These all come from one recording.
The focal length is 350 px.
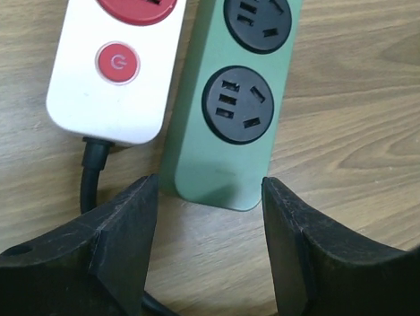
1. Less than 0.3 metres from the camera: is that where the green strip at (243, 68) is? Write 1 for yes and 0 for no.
1
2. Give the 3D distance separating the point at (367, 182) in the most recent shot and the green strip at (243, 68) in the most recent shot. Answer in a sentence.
The vector from the point at (367, 182) in the most recent shot to the green strip at (243, 68) in the most recent shot has a length of 0.128 metres.
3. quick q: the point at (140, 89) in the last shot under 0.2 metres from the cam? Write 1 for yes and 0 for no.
1
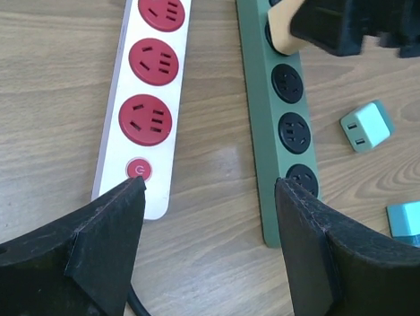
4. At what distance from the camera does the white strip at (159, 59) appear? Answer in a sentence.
The range from the camera to the white strip at (159, 59) is 0.252 metres.
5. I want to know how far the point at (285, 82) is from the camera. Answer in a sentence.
The depth of the point at (285, 82) is 0.299 metres.
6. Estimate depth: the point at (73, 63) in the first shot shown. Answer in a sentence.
The range from the camera to the point at (73, 63) in the first shot shown is 0.134 metres.
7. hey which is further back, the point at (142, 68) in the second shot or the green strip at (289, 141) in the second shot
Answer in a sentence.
Checking the point at (142, 68) in the second shot against the green strip at (289, 141) in the second shot, the farther from the camera turns out to be the green strip at (289, 141) in the second shot.
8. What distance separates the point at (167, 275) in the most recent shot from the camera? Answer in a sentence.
In camera coordinates, the point at (167, 275) in the most recent shot has a depth of 0.255 metres.
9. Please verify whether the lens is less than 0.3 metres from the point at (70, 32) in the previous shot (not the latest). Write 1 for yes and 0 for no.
1
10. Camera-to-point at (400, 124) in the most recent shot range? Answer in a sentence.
The distance from the camera to the point at (400, 124) in the most recent shot comes out to 0.411 metres.
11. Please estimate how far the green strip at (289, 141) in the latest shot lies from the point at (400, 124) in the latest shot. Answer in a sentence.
The direct distance between the green strip at (289, 141) in the latest shot and the point at (400, 124) in the latest shot works out to 0.208 metres.
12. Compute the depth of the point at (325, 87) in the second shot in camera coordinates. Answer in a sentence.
The distance between the lens and the point at (325, 87) in the second shot is 0.366 metres.
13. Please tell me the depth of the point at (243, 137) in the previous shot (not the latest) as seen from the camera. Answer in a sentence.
Judging by eye, the point at (243, 137) in the previous shot (not the latest) is 0.159 metres from the camera.
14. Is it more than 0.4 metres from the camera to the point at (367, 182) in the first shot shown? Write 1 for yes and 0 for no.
0
